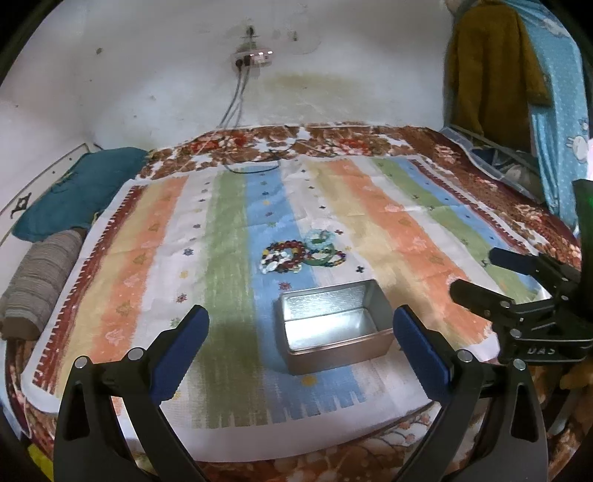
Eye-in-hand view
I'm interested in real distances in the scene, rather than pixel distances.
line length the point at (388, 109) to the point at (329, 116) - 34.9 cm.
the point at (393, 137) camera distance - 100.3 cm.
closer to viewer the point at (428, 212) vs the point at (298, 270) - The point at (298, 270).
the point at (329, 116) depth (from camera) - 102.0 cm.
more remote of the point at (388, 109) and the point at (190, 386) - The point at (388, 109).
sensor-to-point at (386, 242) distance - 47.3 cm.
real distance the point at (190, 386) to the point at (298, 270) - 27.1 cm.
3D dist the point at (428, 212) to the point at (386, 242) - 23.0 cm.
